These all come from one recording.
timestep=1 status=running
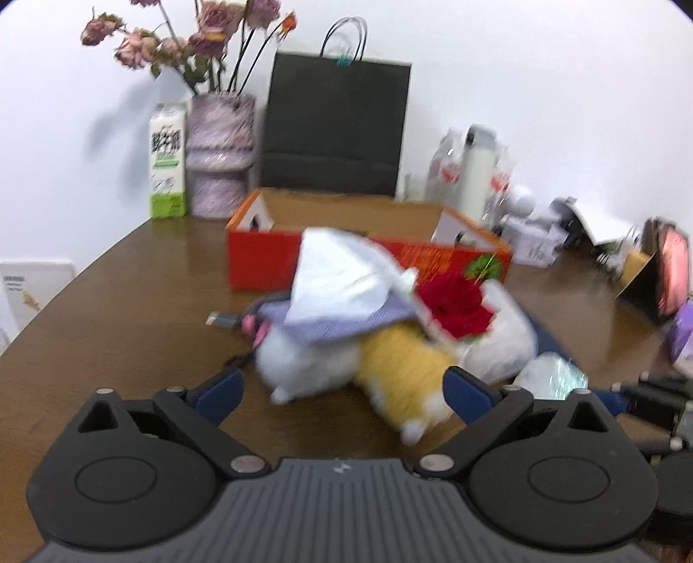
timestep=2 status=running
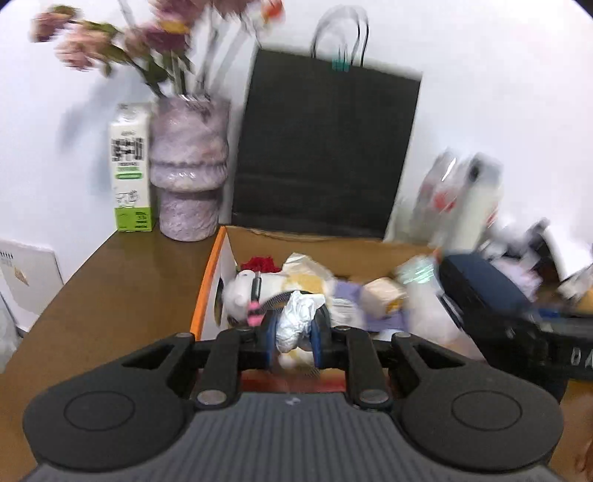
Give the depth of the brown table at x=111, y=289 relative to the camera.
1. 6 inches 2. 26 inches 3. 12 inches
3
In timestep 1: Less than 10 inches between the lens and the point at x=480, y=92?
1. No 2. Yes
1
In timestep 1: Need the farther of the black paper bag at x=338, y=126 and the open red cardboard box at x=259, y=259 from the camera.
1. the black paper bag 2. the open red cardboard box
1
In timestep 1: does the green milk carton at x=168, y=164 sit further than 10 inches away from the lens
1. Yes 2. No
1
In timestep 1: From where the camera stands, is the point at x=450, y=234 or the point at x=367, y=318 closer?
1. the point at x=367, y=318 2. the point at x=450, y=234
1
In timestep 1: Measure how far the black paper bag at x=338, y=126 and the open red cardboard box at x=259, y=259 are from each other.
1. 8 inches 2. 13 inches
2
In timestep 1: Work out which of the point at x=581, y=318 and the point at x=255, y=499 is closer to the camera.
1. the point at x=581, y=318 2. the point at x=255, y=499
2
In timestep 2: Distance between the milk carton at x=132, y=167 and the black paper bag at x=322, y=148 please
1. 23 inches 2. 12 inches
2
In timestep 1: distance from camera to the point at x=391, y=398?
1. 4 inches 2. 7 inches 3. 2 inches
2
